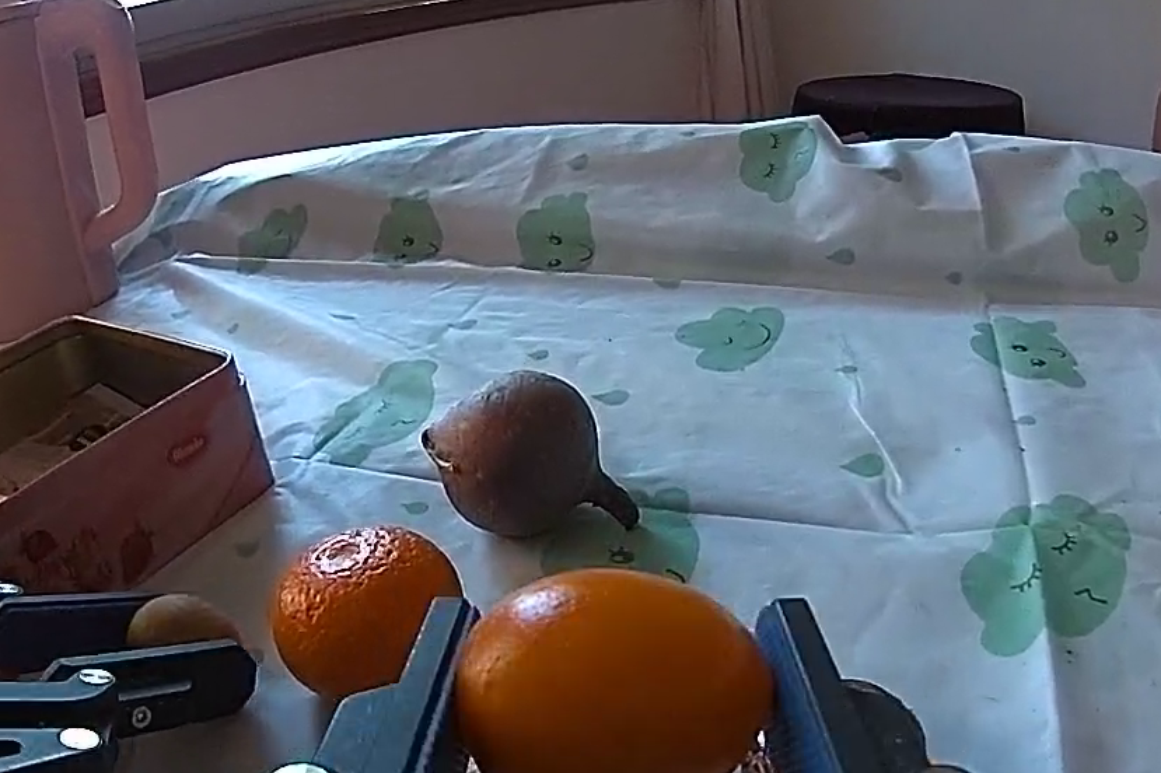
how wide is the brown fruit located at 520,448, more than 6 cm?
Answer: nope
Compute the depth of the brown fruit located at 520,448 in camera coordinates. (Unit: cm)
Answer: 22.9 cm
